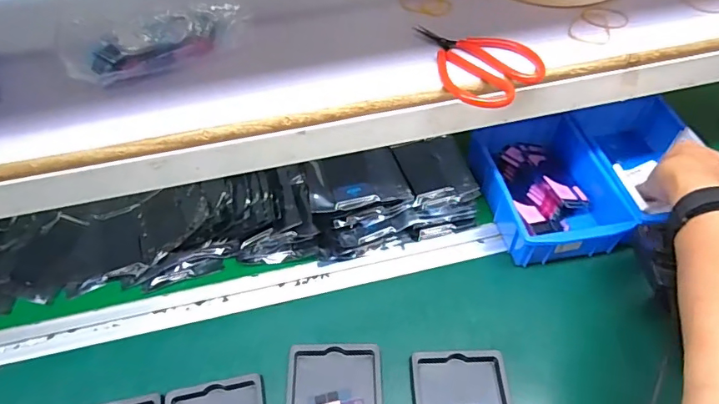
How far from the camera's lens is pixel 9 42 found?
0.442 m

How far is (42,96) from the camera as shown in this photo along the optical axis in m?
0.405

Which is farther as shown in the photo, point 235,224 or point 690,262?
point 235,224

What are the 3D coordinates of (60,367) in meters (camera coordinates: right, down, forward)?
(-0.312, 0.173, 0.505)

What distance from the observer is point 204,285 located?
559 mm

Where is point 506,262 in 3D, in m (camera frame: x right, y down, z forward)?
(0.172, 0.071, 0.569)

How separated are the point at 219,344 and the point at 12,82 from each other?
0.313 m

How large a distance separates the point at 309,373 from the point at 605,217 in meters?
0.385

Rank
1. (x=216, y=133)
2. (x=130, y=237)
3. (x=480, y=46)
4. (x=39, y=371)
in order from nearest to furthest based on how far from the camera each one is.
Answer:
(x=216, y=133)
(x=480, y=46)
(x=39, y=371)
(x=130, y=237)

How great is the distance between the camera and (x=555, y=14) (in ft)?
1.591

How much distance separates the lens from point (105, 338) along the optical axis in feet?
1.718

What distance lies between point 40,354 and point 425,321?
1.345 feet

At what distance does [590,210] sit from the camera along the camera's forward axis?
602 millimetres

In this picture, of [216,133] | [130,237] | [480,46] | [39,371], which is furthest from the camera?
[130,237]

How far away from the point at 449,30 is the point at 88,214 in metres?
0.488

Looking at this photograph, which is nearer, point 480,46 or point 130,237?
point 480,46

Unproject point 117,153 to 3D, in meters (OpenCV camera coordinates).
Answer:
(-0.192, -0.039, 0.384)

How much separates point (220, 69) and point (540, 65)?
291mm

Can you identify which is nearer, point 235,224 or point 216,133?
point 216,133

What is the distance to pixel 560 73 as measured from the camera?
434mm

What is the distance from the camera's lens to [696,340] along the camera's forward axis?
345mm

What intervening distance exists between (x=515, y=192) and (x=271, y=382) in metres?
0.364

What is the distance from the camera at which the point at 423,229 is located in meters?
0.587
